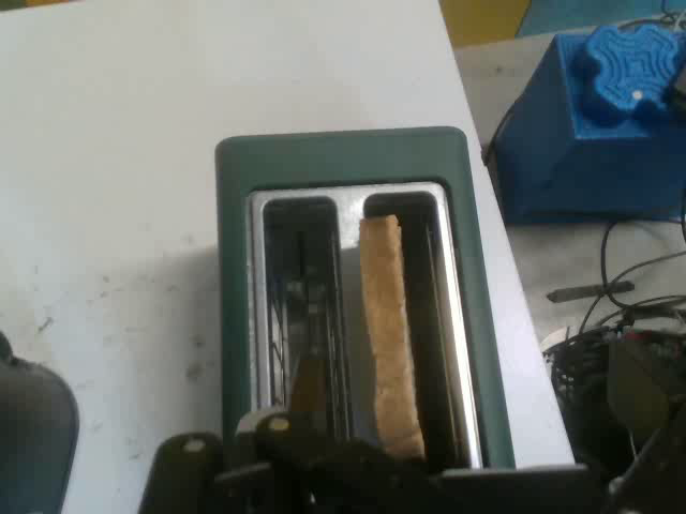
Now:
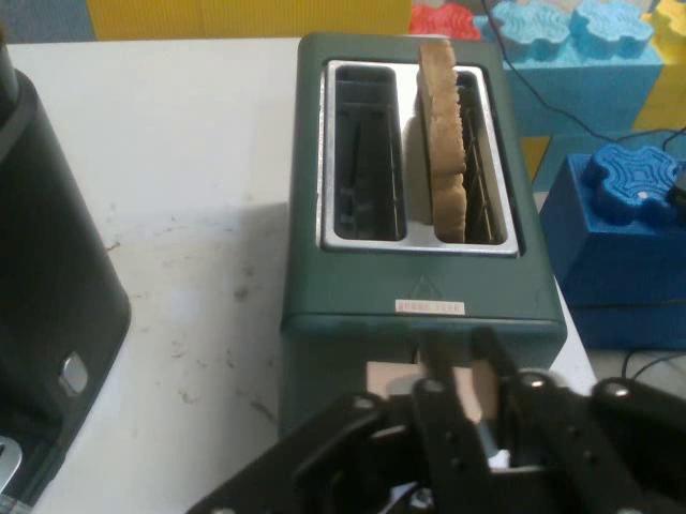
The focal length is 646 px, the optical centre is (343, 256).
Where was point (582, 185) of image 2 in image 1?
[572, 76]
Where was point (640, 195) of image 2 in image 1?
[634, 95]
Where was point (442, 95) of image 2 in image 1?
[388, 356]
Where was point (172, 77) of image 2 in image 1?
[78, 65]
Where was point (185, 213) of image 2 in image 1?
[120, 269]
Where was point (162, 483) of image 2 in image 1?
out of view
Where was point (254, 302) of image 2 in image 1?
[208, 381]
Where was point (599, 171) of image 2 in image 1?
[591, 66]
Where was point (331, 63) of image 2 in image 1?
[257, 198]
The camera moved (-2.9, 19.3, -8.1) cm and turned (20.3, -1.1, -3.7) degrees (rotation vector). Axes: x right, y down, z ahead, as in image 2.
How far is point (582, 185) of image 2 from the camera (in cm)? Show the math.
Match in image 1: (572, 76)
Lens distortion: small
With the camera's turn undone = (572, 76) rotated by (-20.3, 1.1, 3.7) degrees = (583, 324)
Shift in y = 324 - 185 = 139 px
Pixels from centre = 324 - 256 = 68 px
Depth = (focal length · move down - pixels from centre · move ahead) / shift = (646 · 19.3 - 68 · (-8.1)) / 139 = (12467.8 - (-550.8)) / 139 = 13018.6 / 139 = 93.7 cm
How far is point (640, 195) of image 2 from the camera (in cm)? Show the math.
Match in image 1: (634, 95)
Lens distortion: small
With the camera's turn undone = (634, 95) rotated by (-20.3, 1.1, 3.7) degrees = (646, 346)
Shift in y = 346 - 195 = 151 px
Pixels from centre = 346 - 256 = 90 px
Depth = (focal length · move down - pixels from centre · move ahead) / shift = (646 · 19.3 - 90 · (-8.1)) / 151 = (12467.8 - (-729)) / 151 = 13196.8 / 151 = 87.4 cm
